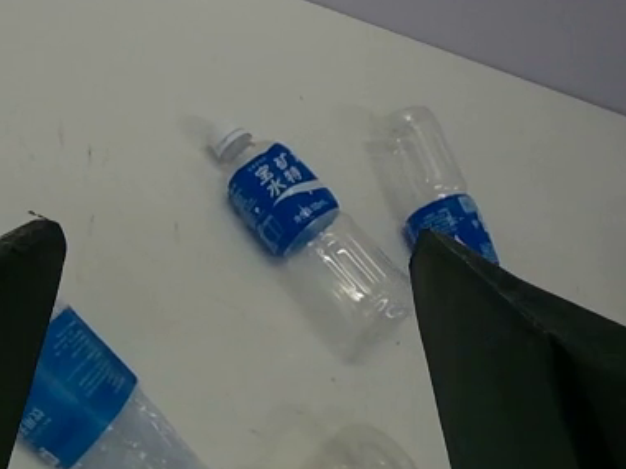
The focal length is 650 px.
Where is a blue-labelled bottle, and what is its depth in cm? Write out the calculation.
Location: (346, 283)
Endpoints: (212, 132), (387, 333)
Apparent size = √((387 - 212)² + (333 - 132)²) = 267 px
Real size ≈ 21.9 cm
Depth = focal length × real size / apparent size = 650 × 21.9 / 267 = 53.3 cm
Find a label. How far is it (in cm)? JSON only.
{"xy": [83, 387], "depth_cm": 34.8}
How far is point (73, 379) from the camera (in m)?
0.349
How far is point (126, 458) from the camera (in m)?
0.382
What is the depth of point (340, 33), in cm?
71.2
